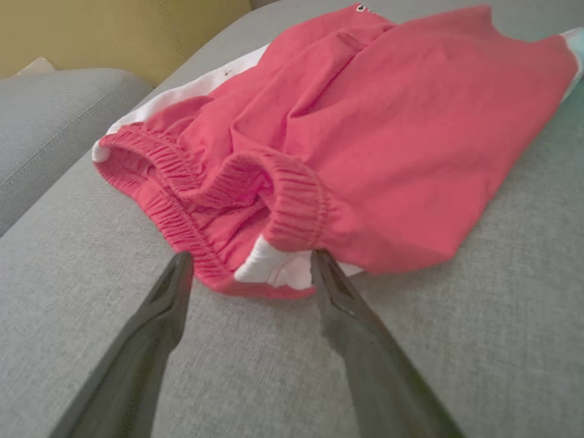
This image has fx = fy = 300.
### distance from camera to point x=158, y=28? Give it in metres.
0.521 m

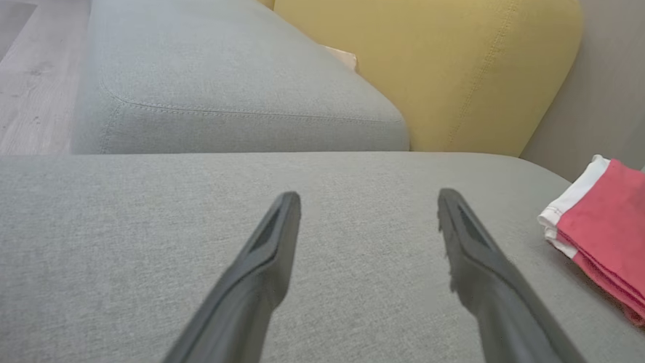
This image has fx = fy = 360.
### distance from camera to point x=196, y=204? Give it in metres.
0.274 m

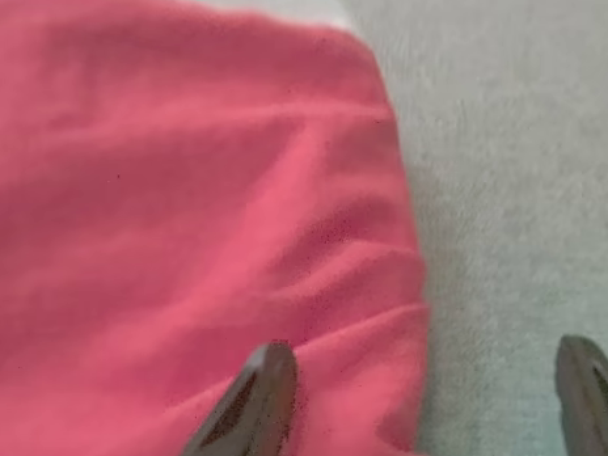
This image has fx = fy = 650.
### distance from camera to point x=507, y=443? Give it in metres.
0.118 m

